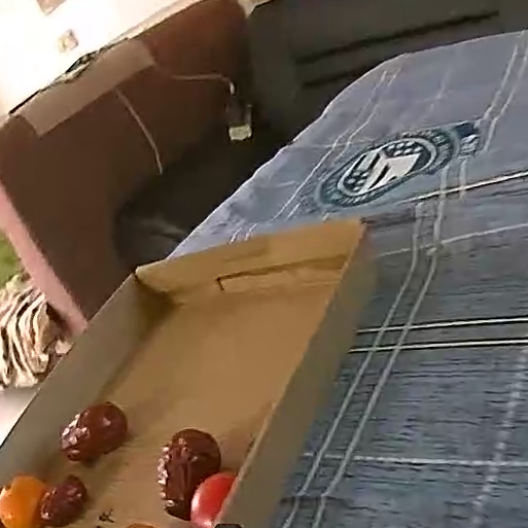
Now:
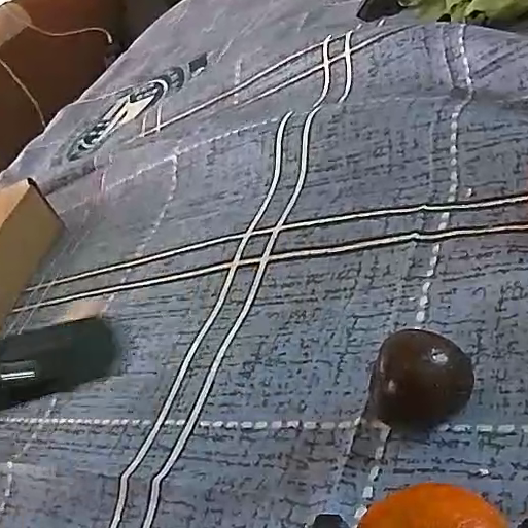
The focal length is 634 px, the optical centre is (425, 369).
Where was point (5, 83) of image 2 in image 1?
[123, 120]
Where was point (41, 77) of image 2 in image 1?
[158, 119]
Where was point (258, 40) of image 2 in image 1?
out of view
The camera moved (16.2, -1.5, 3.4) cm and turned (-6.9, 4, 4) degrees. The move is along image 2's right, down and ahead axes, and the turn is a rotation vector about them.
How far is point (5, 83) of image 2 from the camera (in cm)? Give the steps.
Match in image 1: (123, 120)
Lens distortion: too large to triangulate
Depth ≈ 126.7 cm
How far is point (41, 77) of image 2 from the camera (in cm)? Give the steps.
Match in image 1: (158, 119)
Lens distortion: too large to triangulate
Depth ≈ 134.7 cm
